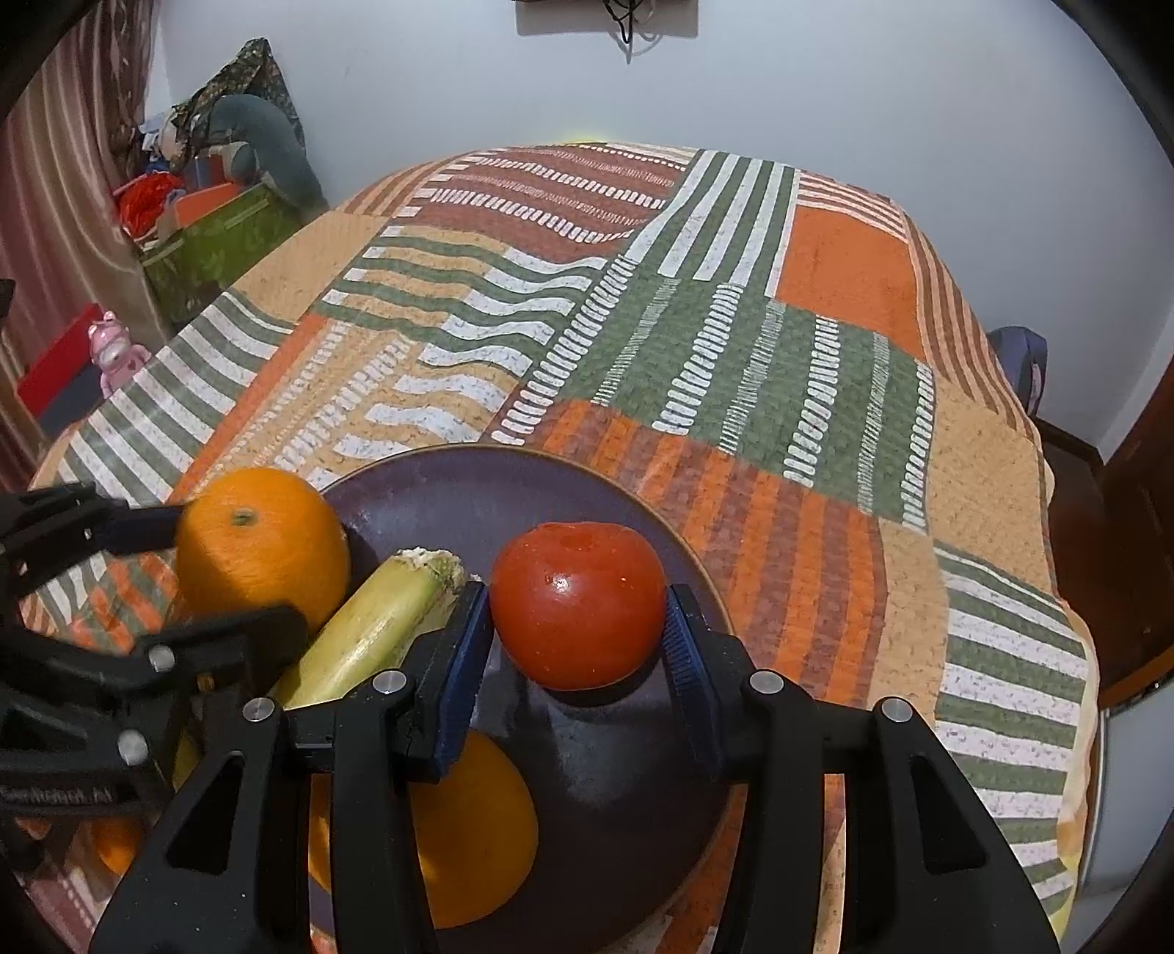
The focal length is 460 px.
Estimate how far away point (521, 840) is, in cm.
8.1
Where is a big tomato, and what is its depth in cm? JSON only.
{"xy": [577, 594], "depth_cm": 9.7}
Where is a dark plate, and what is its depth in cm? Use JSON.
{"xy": [629, 813], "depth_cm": 10.0}
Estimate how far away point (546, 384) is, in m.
0.22
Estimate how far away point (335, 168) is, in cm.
99.6
